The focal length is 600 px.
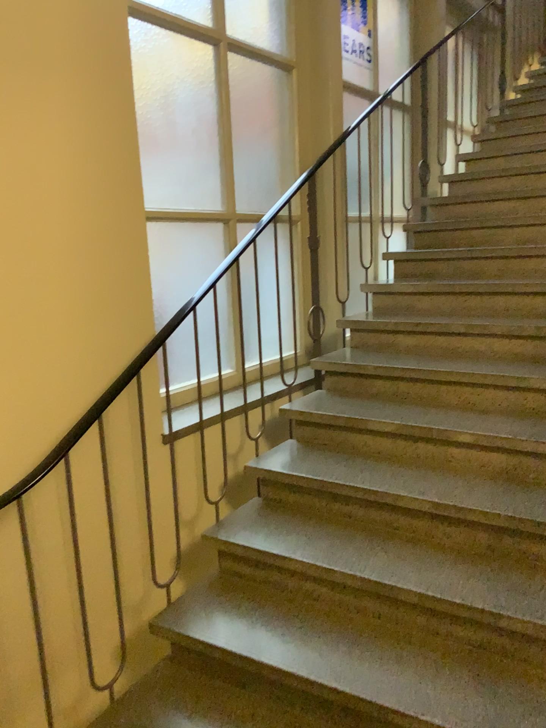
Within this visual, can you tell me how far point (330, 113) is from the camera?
3502 mm

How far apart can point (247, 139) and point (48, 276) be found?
6.09 feet

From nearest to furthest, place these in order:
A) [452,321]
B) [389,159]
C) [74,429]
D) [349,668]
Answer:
1. [349,668]
2. [74,429]
3. [452,321]
4. [389,159]

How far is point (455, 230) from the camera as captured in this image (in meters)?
3.65

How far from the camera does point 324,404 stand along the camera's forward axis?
9.10ft

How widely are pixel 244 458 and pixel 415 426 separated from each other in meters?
0.89

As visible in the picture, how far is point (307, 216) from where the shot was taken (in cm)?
306

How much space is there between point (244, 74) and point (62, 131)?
1682 millimetres

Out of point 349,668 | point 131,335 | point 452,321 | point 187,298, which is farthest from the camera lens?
point 452,321

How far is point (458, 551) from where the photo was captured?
205 cm

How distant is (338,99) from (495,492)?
8.15 ft

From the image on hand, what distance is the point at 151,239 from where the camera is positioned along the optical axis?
2.64m

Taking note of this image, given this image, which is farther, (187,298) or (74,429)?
(187,298)

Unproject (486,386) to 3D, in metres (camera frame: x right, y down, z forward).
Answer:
(0.92, 0.13, 2.60)

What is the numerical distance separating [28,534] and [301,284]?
5.57 ft

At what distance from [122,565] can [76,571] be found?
391 mm

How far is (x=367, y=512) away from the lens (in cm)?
230

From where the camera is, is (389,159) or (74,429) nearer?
(74,429)

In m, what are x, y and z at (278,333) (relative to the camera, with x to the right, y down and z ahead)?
(0.03, -0.12, 3.00)

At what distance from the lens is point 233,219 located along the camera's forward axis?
312 cm

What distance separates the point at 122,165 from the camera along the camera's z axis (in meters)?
2.19

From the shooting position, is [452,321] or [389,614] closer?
[389,614]

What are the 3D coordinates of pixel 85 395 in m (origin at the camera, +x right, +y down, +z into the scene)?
(-0.66, 0.14, 2.13)
